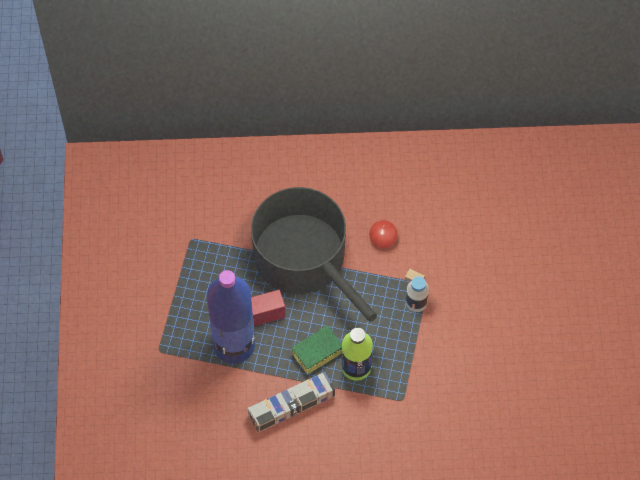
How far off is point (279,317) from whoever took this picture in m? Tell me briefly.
Point (279,317) appears at a camera distance of 3.70m.
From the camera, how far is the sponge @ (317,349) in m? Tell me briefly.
From where the picture was taken, the sponge @ (317,349) is about 3.64m away.
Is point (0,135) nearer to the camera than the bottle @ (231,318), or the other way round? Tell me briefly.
For the bottle @ (231,318) versus point (0,135), closer to the camera is the bottle @ (231,318).
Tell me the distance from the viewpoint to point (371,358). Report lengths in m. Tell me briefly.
Along the camera's viewing axis, point (371,358) is 3.60m out.
